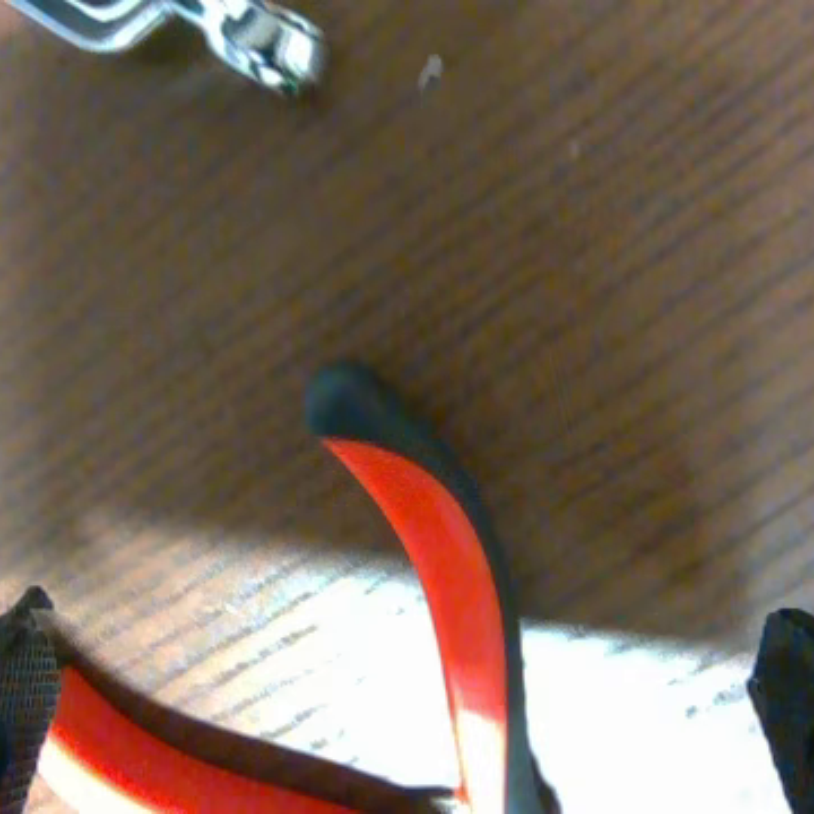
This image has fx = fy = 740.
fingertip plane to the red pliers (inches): 0.4
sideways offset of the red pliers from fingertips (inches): 1.8 left
